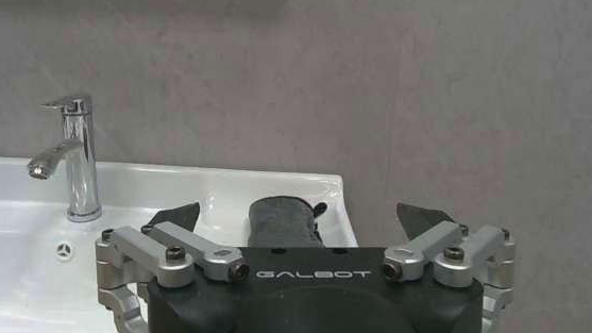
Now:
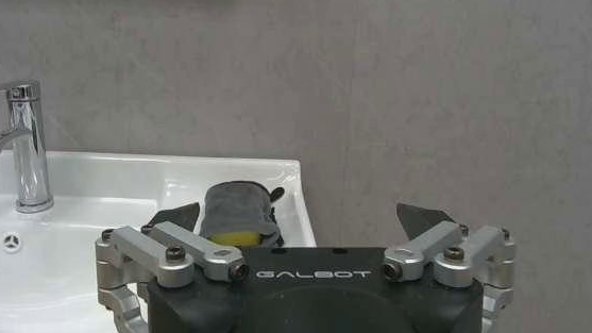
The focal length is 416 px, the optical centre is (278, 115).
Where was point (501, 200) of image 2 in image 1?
[548, 220]
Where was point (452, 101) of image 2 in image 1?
[498, 118]
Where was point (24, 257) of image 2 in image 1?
[76, 265]
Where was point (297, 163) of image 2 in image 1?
[339, 178]
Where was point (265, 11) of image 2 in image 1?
[309, 26]
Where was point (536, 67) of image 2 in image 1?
[589, 83]
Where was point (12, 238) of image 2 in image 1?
[64, 247]
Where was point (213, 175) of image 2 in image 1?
[256, 189]
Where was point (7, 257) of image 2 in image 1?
[60, 265]
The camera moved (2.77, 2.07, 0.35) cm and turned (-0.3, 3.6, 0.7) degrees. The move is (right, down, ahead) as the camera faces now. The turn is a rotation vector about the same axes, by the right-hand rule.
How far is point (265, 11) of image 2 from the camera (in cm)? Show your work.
Match in image 1: (309, 26)
Lens distortion: small
Without the rotation = (309, 26) rotated by (0.3, -3.6, -0.7) degrees = (282, 24)
Shift in x = 282 - 265 = 17 px
Pixels from centre = 282 - 278 = 4 px
Depth = (focal length * move right - pixels from centre * move ahead) / shift = (416 * 2.77 - 4 * 0.35) / 17 = (1152.32 - 1.4) / 17 = 1150.92 / 17 = 67.7 cm
